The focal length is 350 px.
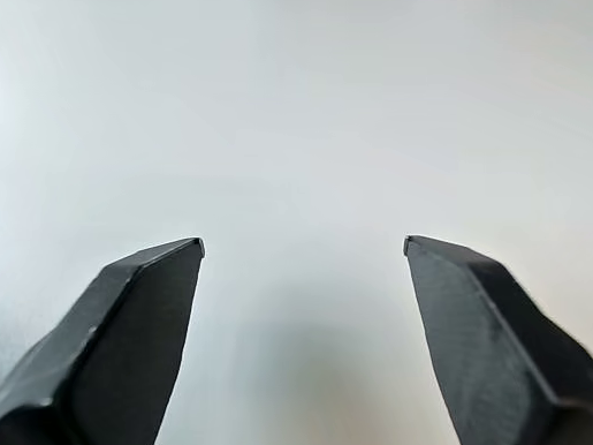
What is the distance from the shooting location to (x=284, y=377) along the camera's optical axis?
99 mm

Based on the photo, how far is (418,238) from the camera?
94 millimetres

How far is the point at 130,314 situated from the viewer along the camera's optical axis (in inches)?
2.57

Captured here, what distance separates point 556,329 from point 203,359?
0.285 ft

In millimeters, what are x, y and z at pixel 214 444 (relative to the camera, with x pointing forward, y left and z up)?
(89, 21, -56)

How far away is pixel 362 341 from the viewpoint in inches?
4.15

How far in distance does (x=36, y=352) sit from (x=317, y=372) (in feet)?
0.225

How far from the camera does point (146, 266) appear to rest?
73 millimetres

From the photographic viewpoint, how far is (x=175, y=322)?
8.4 cm

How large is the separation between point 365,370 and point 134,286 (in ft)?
0.224

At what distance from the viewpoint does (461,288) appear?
0.069 meters

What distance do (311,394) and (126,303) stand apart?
0.058 metres

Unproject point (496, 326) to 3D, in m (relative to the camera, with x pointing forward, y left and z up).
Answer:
(0.058, -0.034, -0.018)

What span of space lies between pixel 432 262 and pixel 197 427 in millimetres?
74

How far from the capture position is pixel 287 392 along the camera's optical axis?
9.7 cm

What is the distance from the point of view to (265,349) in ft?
0.341

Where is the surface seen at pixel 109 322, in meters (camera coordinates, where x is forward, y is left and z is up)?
(0.060, 0.032, -0.017)
